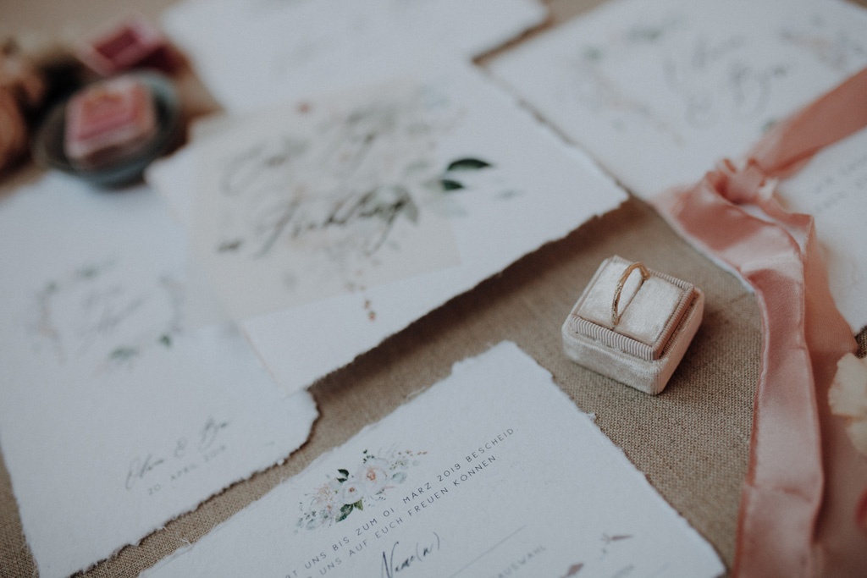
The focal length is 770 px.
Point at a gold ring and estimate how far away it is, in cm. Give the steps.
Pixel: (621, 288)
Opposite edges: (611, 323), (641, 262)
Apparent size = √((641 - 611)² + (323 - 262)²) = 68 px
Real size ≈ 2.1 cm
Depth = focal length · real size / apparent size = 770 · 2.1 / 68 = 23.8 cm
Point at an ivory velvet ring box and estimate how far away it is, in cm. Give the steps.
Pixel: (632, 323)
Opposite edges: (563, 342), (703, 305)
Apparent size = √((703 - 563)² + (342 - 305)²) = 145 px
Real size ≈ 4.6 cm
Depth = focal length · real size / apparent size = 770 · 4.6 / 145 = 24.4 cm
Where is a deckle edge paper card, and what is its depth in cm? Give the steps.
Pixel: (374, 211)
Opposite edges: (197, 256), (582, 156)
Apparent size = √((582 - 197)² + (256 - 156)²) = 398 px
Real size ≈ 16.1 cm
Depth = focal length · real size / apparent size = 770 · 16.1 / 398 = 31.1 cm
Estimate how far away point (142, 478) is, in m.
0.27
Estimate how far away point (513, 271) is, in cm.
29.6
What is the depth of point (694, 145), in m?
0.31
